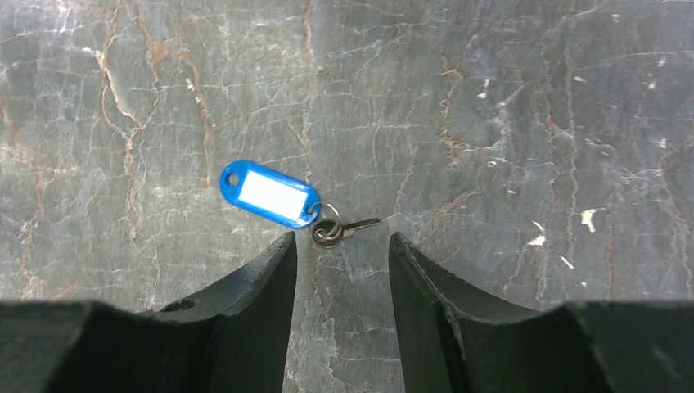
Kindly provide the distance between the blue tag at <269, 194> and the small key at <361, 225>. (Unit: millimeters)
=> About 45 mm
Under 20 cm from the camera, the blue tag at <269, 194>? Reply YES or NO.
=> YES
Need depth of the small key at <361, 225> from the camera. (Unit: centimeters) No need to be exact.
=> About 17 cm
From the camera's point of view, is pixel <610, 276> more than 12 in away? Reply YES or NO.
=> NO
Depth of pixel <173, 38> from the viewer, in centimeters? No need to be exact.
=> About 16 cm
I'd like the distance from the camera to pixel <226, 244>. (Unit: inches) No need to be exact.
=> About 7 in
